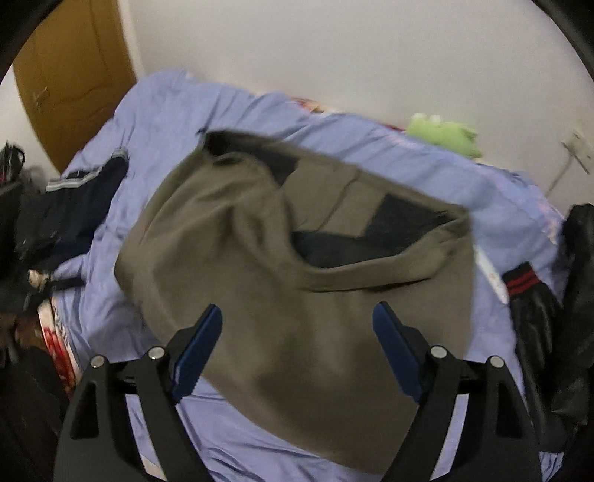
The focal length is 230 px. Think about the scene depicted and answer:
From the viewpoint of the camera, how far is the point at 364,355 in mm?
194

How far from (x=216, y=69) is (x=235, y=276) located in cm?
113.6

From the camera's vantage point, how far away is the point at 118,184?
436mm

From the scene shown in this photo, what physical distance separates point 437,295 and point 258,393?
0.690ft

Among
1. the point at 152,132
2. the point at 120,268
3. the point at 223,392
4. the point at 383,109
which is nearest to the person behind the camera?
the point at 223,392

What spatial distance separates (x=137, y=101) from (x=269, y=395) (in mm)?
1036

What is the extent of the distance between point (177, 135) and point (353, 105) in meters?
0.617

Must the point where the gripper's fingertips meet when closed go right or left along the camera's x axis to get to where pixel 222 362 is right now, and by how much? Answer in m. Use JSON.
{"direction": "left", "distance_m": 0.076}

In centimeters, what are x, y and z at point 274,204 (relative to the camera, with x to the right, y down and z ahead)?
(-3.4, -6.2, 31.9)

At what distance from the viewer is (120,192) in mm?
392

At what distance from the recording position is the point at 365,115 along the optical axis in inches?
28.00

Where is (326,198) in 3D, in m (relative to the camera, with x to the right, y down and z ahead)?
(0.040, -0.070, 0.312)

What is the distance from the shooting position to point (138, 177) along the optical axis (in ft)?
1.303

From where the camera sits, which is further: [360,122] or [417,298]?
[360,122]

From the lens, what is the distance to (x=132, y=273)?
0.821 ft

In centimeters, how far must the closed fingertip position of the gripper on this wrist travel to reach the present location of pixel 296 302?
11.3

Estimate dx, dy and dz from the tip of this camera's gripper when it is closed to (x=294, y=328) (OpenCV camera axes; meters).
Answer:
(-0.005, 0.045, 0.091)

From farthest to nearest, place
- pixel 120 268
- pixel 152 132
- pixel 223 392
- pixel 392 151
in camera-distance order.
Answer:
1. pixel 152 132
2. pixel 392 151
3. pixel 120 268
4. pixel 223 392

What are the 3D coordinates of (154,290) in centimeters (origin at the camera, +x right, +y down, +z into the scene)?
(-16.9, 5.0, 22.7)

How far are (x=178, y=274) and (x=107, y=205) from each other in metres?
0.383

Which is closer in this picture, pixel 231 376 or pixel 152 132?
pixel 231 376

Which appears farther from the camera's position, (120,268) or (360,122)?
(360,122)

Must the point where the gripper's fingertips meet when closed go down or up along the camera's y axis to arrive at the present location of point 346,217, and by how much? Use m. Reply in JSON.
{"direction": "up", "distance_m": 0.077}

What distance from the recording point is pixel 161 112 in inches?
20.84

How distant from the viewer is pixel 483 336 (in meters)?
0.230

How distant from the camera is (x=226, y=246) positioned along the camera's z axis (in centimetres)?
27.5

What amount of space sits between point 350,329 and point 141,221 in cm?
34.5
